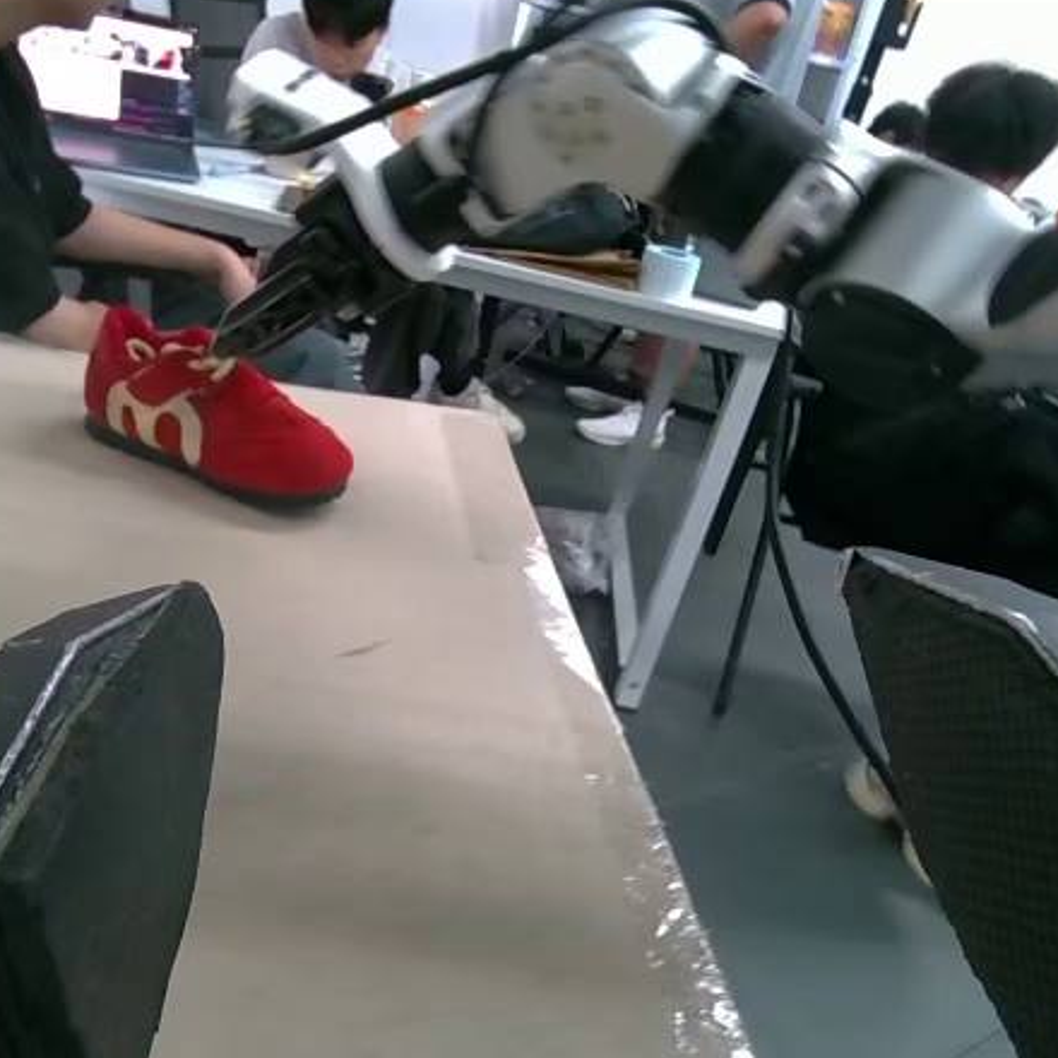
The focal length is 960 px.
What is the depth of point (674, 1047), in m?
0.263
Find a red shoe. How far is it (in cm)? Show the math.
Pixel: (203, 414)
Opposite edges: (89, 358), (353, 468)
Span in the image = √((353 - 89)² + (468 - 358)²) = 286 px
True span ≈ 14.7 cm
Depth = focal length · true span / span in the image = 960 · 14.7 / 286 = 49.3 cm
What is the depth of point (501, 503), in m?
0.553
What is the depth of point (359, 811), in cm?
31.9
